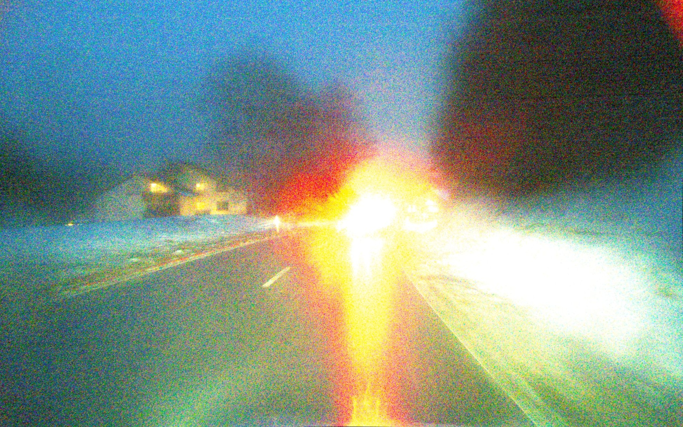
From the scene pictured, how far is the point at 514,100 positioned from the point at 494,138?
401 cm

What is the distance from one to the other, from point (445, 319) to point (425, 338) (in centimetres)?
138

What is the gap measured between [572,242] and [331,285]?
5.04m

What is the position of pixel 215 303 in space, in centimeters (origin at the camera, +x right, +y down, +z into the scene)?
(-215, 146, 937)

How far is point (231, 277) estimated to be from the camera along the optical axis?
1288 centimetres

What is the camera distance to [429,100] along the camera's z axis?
117ft

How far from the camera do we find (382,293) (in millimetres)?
10585

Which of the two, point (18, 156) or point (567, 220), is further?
point (18, 156)

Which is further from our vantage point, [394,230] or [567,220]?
[394,230]

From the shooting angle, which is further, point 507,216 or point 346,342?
point 507,216

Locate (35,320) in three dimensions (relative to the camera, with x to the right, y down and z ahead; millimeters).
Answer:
(-4363, 1469, 8028)

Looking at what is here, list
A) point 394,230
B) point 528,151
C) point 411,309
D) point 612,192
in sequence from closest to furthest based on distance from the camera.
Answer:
point 411,309 → point 612,192 → point 528,151 → point 394,230

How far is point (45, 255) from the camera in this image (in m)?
13.5

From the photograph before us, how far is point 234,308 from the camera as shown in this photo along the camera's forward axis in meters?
8.93

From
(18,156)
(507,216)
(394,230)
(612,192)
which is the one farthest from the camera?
(18,156)

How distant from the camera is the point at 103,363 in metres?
5.65

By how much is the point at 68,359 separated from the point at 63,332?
4.68 feet

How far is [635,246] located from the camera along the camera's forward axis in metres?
9.13

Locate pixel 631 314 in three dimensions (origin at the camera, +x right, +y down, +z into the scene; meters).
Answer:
(3.48, 1.21, 7.04)

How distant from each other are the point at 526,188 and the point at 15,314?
1702 cm

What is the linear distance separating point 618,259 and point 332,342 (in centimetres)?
505

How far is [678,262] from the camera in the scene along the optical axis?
755cm

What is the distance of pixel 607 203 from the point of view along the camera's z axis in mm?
12043
